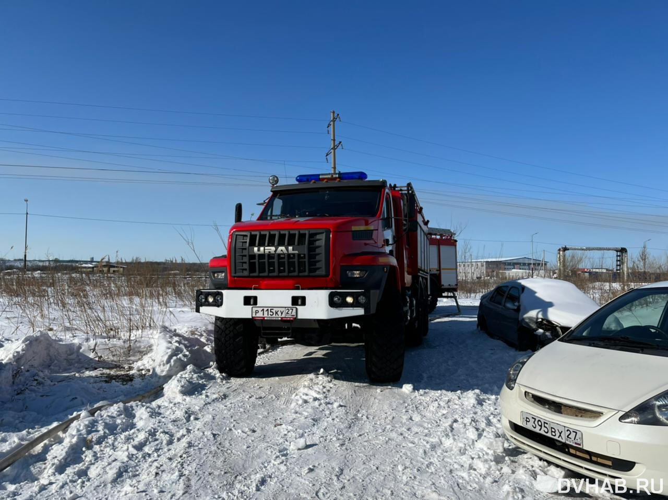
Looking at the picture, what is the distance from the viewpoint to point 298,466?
3.54m

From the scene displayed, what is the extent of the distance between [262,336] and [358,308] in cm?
159

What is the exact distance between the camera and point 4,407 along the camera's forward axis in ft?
15.1

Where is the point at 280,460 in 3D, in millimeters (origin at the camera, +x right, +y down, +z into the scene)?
(-420, 1649, 3645)

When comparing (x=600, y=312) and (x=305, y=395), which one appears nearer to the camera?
(x=600, y=312)

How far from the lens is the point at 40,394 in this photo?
5.13 meters

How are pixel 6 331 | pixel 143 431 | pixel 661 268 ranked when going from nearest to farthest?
pixel 143 431 → pixel 6 331 → pixel 661 268

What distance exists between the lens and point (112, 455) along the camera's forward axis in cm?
366

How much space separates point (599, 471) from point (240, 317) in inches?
150

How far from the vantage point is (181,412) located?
4695mm

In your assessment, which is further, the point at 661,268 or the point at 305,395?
the point at 661,268

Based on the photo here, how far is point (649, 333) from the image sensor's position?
383 cm

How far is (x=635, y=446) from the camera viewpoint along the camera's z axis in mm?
2754

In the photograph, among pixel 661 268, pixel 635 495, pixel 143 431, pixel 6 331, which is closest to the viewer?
pixel 635 495

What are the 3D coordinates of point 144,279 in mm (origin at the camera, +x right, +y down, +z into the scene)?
(-4809, 747, 11766)

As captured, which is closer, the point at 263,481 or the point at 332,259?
the point at 263,481

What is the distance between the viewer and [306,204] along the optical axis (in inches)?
273

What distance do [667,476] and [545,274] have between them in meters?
27.6

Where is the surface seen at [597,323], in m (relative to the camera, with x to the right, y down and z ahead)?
(2.43, 0.68, 4.28)

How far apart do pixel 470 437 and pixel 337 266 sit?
2.29m

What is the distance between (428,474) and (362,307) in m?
2.04

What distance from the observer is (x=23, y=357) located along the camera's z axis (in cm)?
586

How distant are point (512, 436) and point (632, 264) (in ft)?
65.3
